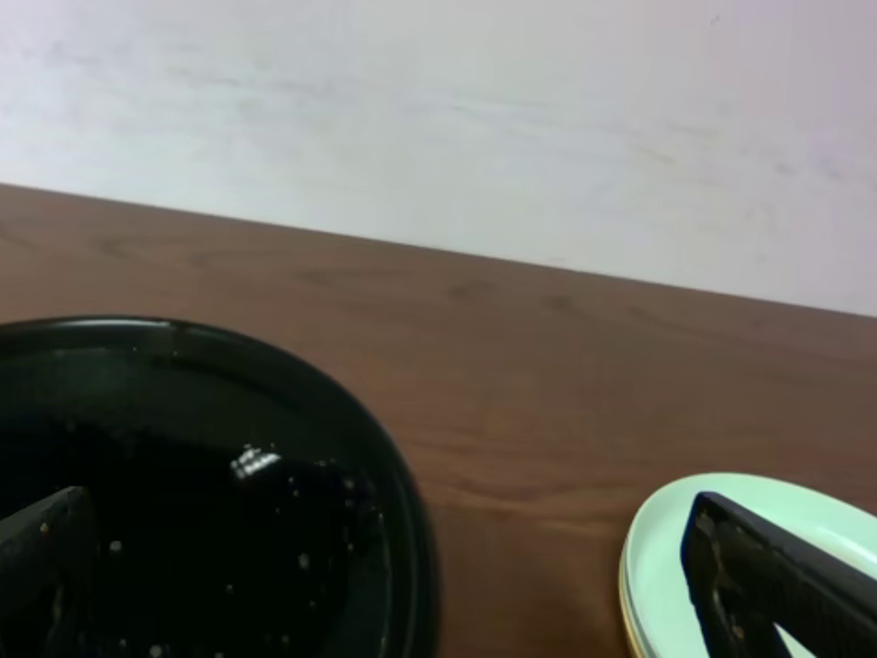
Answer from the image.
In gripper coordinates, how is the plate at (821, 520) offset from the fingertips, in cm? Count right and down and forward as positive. [+22.8, +14.8, +16.7]
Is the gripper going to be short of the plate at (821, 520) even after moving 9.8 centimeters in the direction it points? yes
